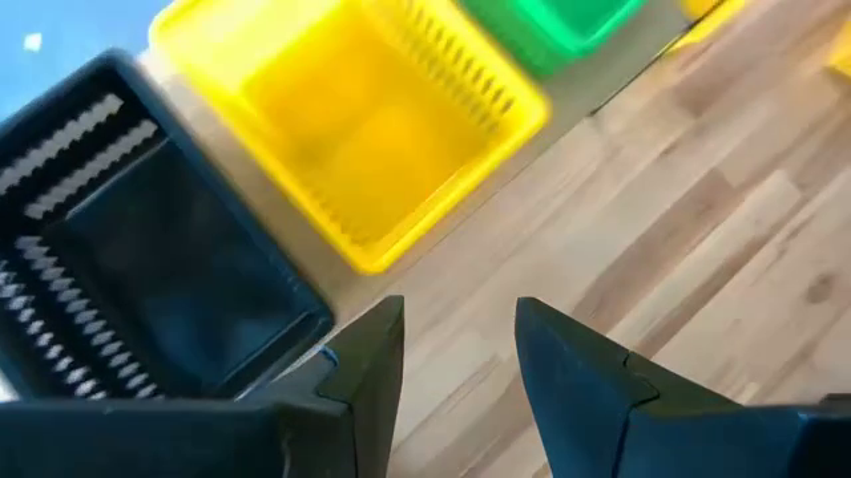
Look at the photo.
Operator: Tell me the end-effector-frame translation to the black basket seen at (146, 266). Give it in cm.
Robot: left 16.3 / down 3.6 / forward 11.6
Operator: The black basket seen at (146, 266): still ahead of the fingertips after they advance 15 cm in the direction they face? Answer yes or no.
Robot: No.
